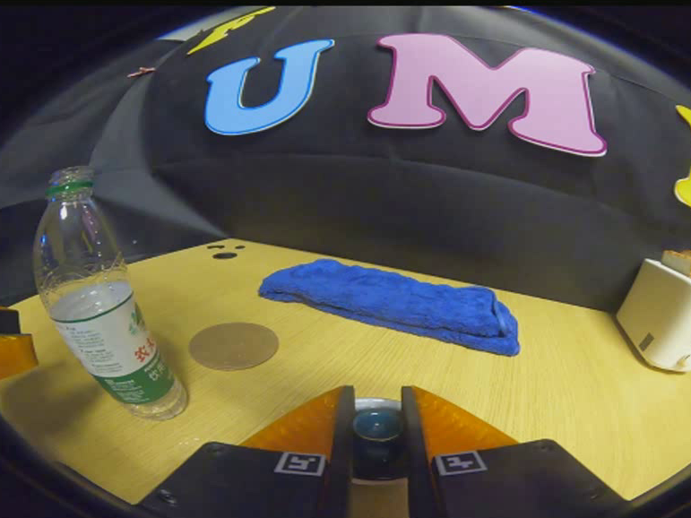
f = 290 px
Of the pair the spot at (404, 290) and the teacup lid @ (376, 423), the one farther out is the spot at (404, 290).
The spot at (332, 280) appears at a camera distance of 40.0 centimetres.
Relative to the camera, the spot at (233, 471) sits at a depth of 5.4 centimetres.
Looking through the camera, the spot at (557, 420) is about 15.9 centimetres away.
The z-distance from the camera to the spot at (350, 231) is 53.8 centimetres.
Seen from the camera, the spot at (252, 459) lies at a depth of 6.2 centimetres.
